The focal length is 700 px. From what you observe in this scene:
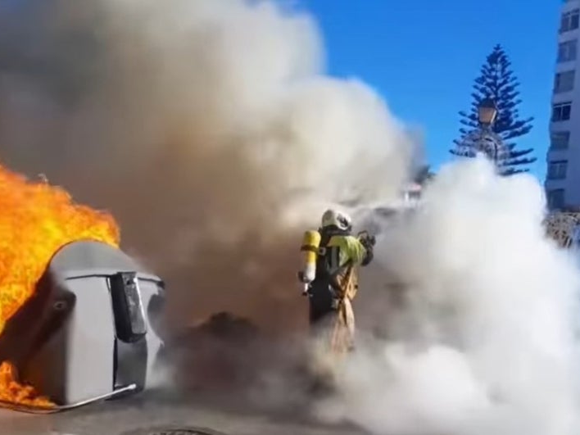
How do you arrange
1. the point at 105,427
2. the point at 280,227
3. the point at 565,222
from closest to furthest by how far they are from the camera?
the point at 105,427
the point at 280,227
the point at 565,222

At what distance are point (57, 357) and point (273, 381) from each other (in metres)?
2.05

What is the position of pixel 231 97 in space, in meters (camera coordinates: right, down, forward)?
(-0.64, -1.31, 7.66)

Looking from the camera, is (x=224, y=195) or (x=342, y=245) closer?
(x=342, y=245)

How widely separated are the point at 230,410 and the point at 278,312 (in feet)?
7.75

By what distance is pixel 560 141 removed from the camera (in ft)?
37.1

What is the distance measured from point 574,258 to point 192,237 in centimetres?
414

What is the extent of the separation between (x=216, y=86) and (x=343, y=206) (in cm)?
194

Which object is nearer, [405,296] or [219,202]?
[405,296]

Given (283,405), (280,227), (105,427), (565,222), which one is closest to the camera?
(105,427)

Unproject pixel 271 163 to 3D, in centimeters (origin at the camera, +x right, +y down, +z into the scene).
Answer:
(-20, -58, 748)

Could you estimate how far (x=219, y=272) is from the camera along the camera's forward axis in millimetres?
7701

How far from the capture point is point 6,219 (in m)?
5.11

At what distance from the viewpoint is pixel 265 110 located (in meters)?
7.63

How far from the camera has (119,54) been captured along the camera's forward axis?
7.72m

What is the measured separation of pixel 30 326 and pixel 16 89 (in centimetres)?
395

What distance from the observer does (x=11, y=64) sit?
7570 millimetres

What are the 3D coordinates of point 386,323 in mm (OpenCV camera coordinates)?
(835, 924, 6041)

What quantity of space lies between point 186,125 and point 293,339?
8.82 ft

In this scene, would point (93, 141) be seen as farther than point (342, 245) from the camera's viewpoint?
Yes

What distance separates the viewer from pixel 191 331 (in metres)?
7.43

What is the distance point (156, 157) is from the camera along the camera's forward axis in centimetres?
783

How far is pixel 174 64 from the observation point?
7780mm
